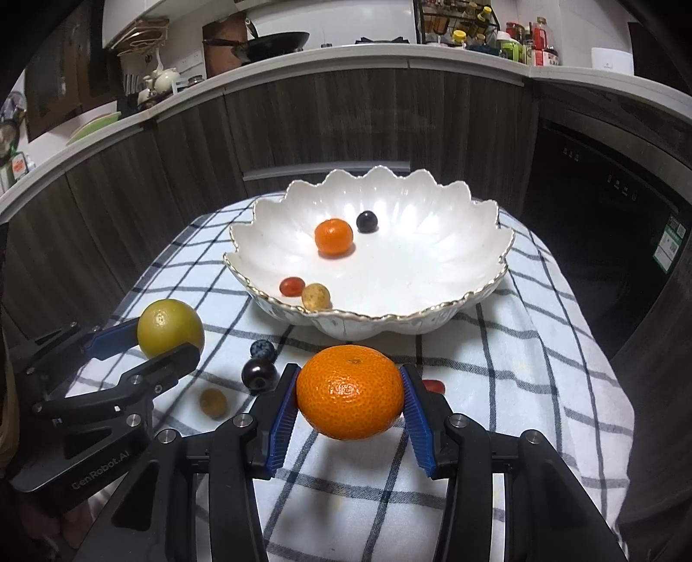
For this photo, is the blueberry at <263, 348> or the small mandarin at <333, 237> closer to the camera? blueberry
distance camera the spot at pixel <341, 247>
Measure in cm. 29
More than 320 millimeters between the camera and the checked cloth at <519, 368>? No.
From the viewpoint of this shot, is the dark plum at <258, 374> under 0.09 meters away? No.
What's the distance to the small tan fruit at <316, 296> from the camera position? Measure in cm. 23
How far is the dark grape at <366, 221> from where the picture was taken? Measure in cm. 32
